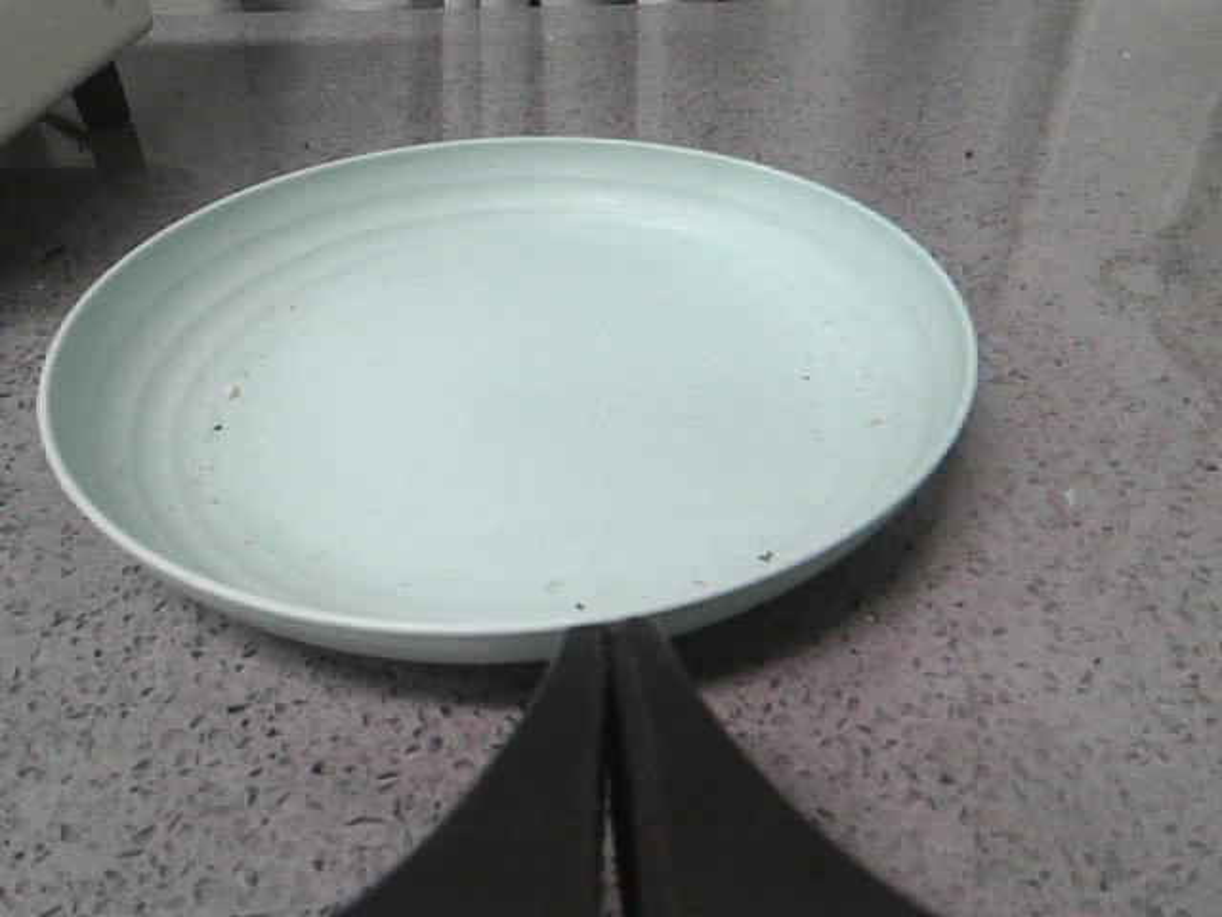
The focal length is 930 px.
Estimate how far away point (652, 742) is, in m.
0.084
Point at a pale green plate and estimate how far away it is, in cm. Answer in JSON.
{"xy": [508, 381], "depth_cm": 23.4}
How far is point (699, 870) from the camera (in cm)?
6.5
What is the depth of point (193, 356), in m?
0.235
